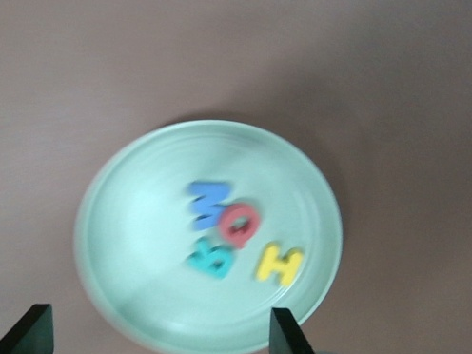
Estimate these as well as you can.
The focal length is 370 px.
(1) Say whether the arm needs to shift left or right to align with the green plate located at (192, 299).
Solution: right
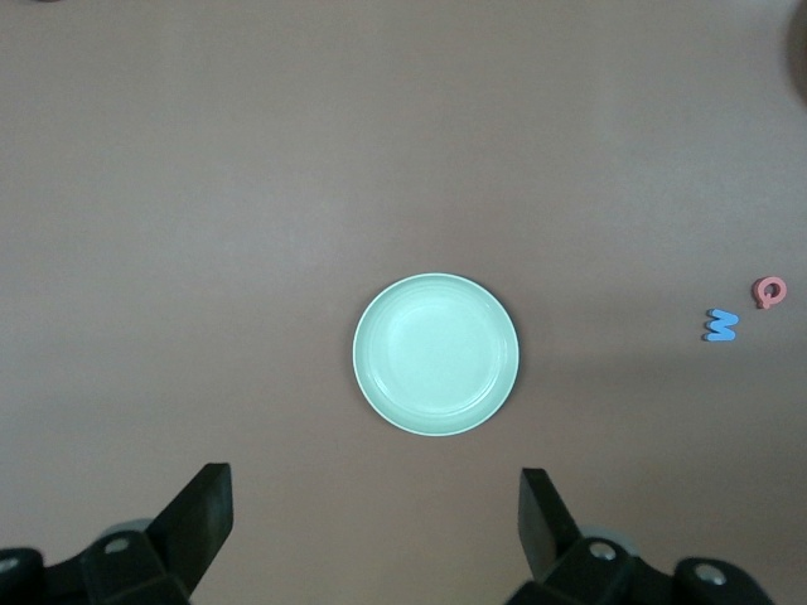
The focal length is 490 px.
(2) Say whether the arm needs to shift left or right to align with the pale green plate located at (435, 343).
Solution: right
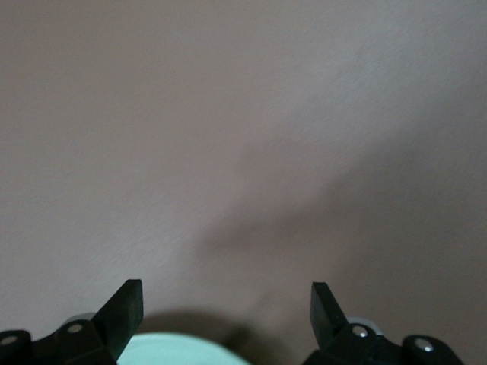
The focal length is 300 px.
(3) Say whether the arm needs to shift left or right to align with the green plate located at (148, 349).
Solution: left
